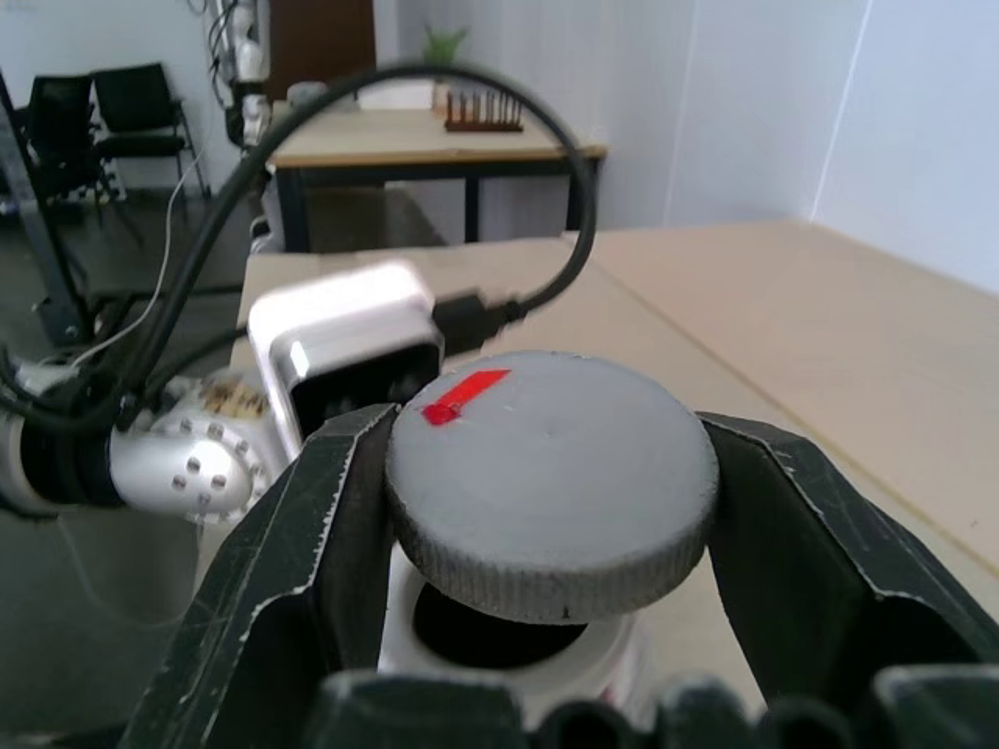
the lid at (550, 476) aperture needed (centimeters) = 5
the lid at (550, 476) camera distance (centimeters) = 9
